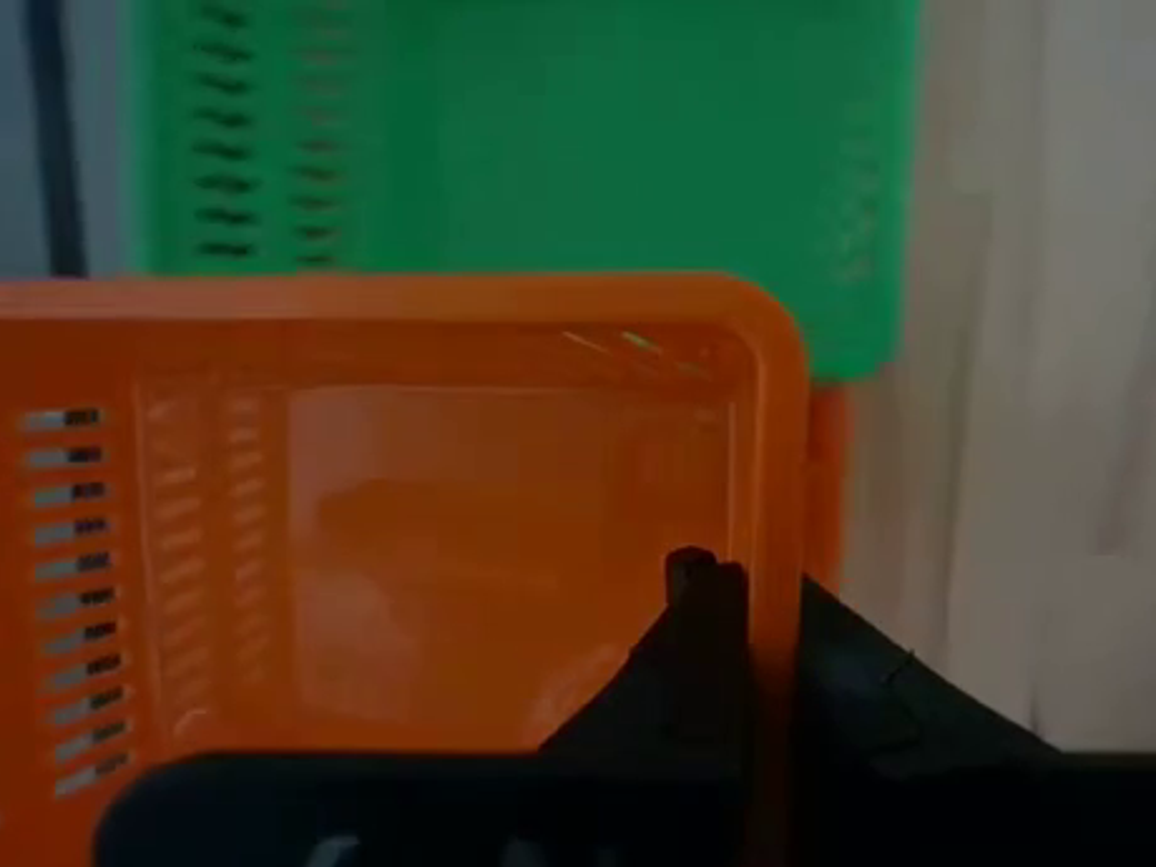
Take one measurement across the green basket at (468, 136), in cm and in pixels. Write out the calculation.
Physical size ≈ 15.8 cm
Edges: (139, 189), (905, 189)
Apparent size = 905 − 139 = 766 px
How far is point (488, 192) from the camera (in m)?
0.196
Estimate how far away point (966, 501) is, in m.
0.175
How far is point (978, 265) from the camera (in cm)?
16.8
